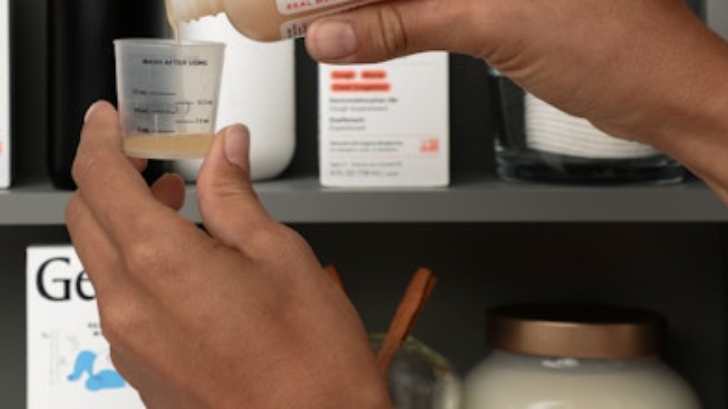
The spot at pixel (663, 193) lies at roughly 92 cm from the camera.
The real-world distance between the glass jar seen at (566, 144) and the spot at pixel (663, 193) is approximately 5 cm.
From the lens, the glass jar seen at (566, 144) is about 93 cm away.
The distance from the camera to the spot at pixel (607, 183) comes out to 94 cm.
The distance between the lens and the spot at pixel (378, 146) is 93 cm.
